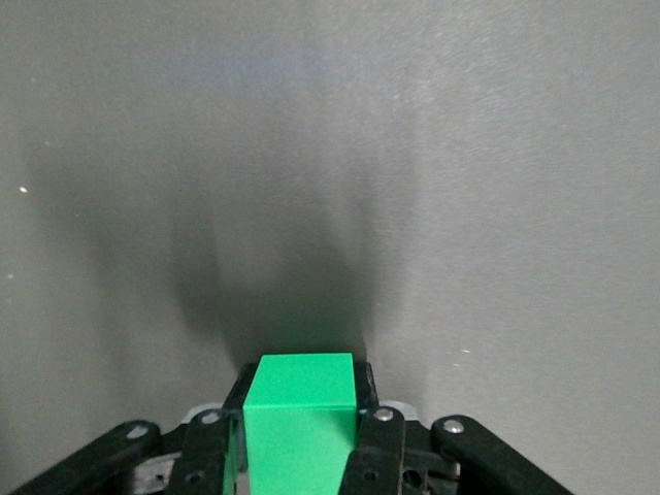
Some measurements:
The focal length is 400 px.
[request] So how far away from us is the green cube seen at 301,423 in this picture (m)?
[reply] Approximately 0.122 m.
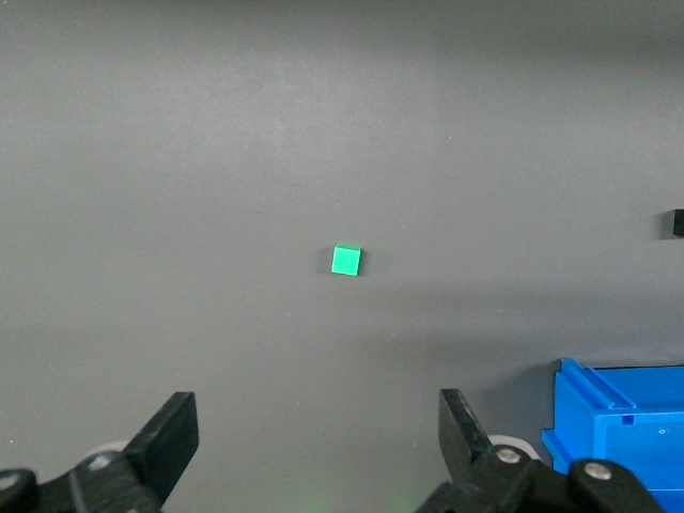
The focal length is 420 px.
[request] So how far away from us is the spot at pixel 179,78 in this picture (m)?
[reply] Approximately 0.566 m.
